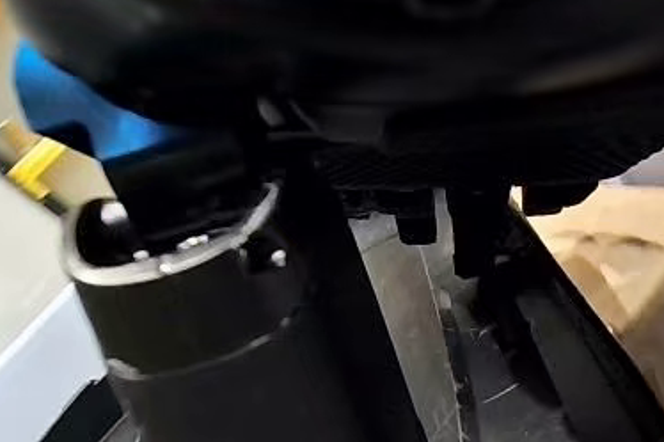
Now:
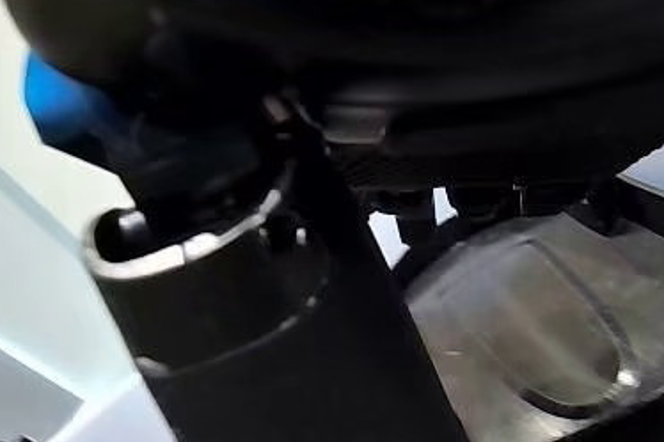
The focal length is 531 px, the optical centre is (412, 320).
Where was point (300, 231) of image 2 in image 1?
on the gripper
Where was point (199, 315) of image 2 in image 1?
on the gripper
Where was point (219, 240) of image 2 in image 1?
moved
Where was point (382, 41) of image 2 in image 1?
on the gripper
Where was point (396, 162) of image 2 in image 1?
on the gripper
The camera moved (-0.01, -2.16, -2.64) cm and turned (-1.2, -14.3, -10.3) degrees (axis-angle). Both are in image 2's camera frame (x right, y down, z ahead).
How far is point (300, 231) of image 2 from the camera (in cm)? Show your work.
Same point in image 1: it moves with the camera, so can't triangulate
Depth by eye: about 6.0 cm
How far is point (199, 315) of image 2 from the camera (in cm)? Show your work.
Same point in image 1: it moves with the camera, so can't triangulate
Depth by eye: about 5.9 cm
